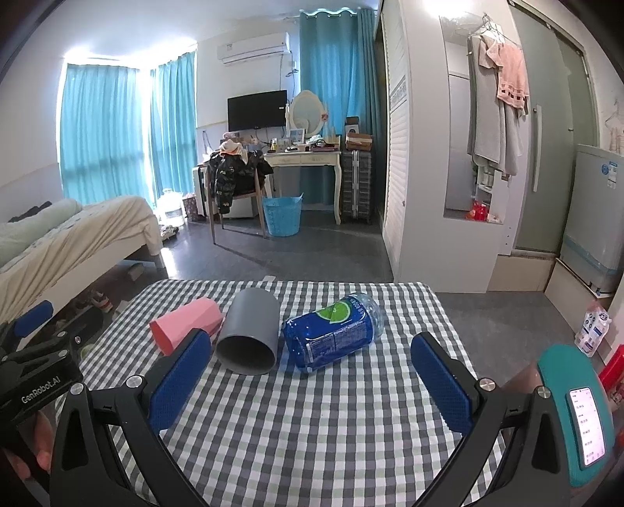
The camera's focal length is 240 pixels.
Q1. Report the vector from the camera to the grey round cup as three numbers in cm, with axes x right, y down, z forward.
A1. (-8.7, 11.2, 29.4)

